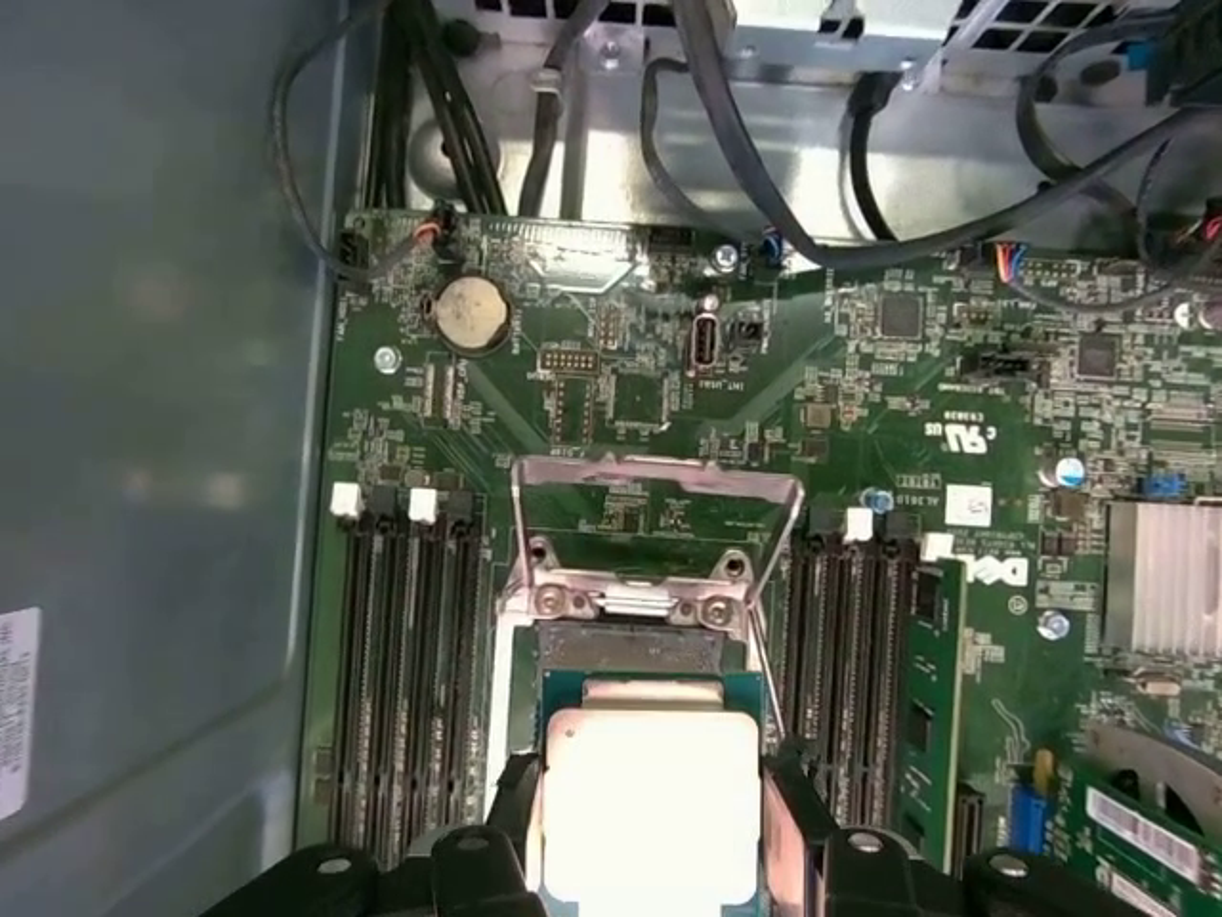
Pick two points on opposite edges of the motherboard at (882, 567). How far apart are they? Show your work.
Physical size ≈ 24.6 cm
Edges: (319, 531), (1209, 589)
Apparent size = √((1209 − 319)² + (589 − 531)²) = 892 px
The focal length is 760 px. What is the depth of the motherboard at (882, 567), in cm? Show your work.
Distance from the camera = focal length × physical size / apparent size = 760 × 24.6 / 892 = 21.0 cm
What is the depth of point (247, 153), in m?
0.168
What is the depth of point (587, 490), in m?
0.216
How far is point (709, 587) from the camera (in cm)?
21.5
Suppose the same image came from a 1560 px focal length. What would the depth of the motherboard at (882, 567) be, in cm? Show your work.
Distance from the camera = focal length × physical size / apparent size = 1560 × 24.6 / 892 = 43.0 cm
